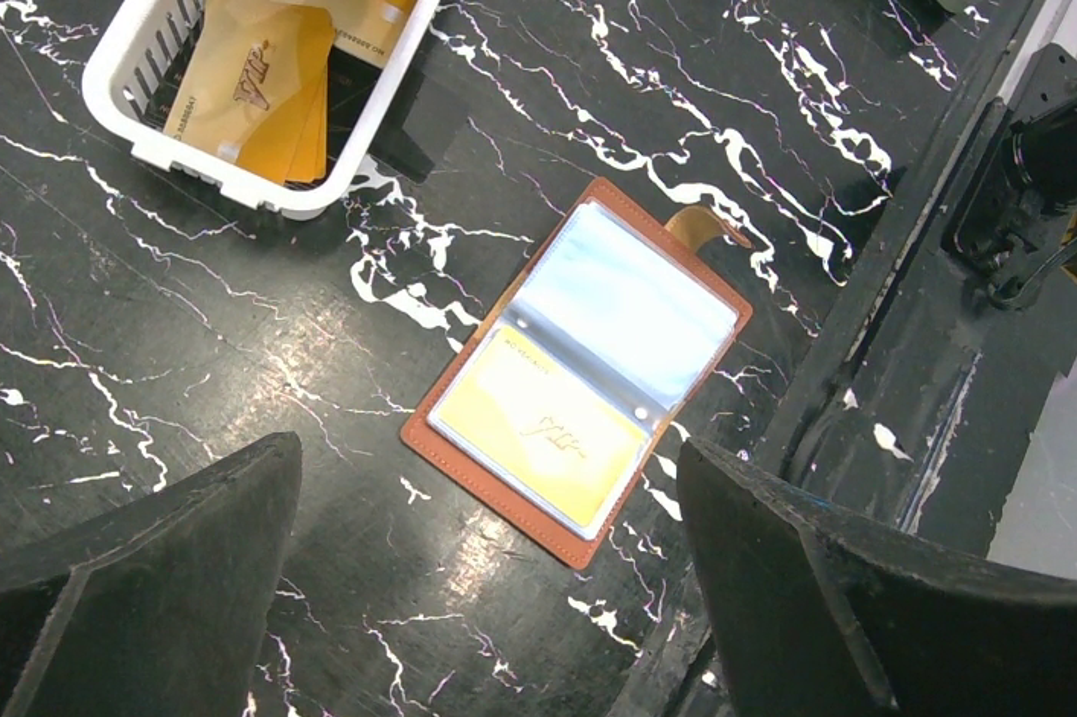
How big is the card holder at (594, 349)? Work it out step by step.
Actual span ≈ 17.5 cm
Opposite edges: (489, 504), (708, 210)
Span in the image = √((708 - 489)² + (504 - 210)²) = 367 px
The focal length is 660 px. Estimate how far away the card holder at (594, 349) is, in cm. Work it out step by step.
Distance = focal length × actual span / span in the image = 660 × 17.5 / 367 = 31.5 cm
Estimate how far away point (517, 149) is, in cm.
33.7
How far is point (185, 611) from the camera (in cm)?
9.5
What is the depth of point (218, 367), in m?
0.280
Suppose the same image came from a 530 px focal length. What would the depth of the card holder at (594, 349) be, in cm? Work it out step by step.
Distance = focal length × actual span / span in the image = 530 × 17.5 / 367 = 25.3 cm
